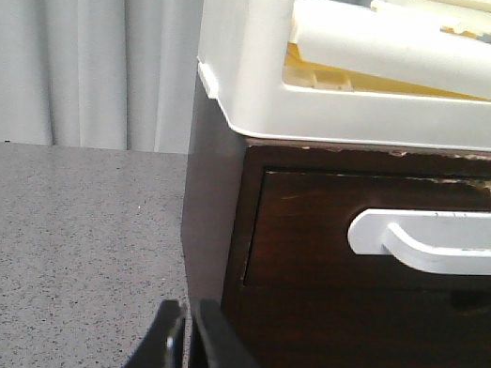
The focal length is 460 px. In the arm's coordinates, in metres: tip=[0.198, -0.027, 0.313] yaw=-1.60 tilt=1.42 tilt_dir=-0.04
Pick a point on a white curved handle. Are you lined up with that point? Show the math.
White curved handle: at (431, 241)
Spot straight below the gripper: below the image
Error right in the image ≈ 0.150 m
Error up in the image ≈ 0.145 m
Image right, in the arm's axes = (cos(yaw), sin(yaw)) = (cos(-1.60), sin(-1.60)) = (-0.029, -1.000)
Image up, in the arm's axes = (-sin(yaw), cos(yaw)) = (1.000, -0.029)
Move = error right · image right + error up · image up = 0.150 · (-0.029, -1.000) + 0.145 · (1.000, -0.029) = (0.141, -0.154) m
Target = tip + move = (0.198, -0.027) + (0.141, -0.154) = (0.339, -0.181) m
Distance to move = √(0.141² + (-0.154)²) = 0.209 m
Lined up (within 0.02 m)? 0.209 ≥ 0.02, so no
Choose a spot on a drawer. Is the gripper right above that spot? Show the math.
Drawer: at (299, 251)
Spot straight below the gripper: below the image
Error right in the image ≈ 0.074 m
Error up in the image ≈ 0.146 m
Image right, in the arm's axes = (cos(yaw), sin(yaw)) = (cos(-1.60), sin(-1.60)) = (-0.029, -1.000)
Image up, in the arm's axes = (-sin(yaw), cos(yaw)) = (1.000, -0.029)
Move = error right · image right + error up · image up = 0.074 · (-0.029, -1.000) + 0.146 · (1.000, -0.029) = (0.144, -0.078) m
Target = tip + move = (0.198, -0.027) + (0.144, -0.078) = (0.342, -0.105) m
Distance to move = √(0.144² + (-0.078)²) = 0.164 m
Lined up (within 0.02 m)? 0.164 ≥ 0.02, so no
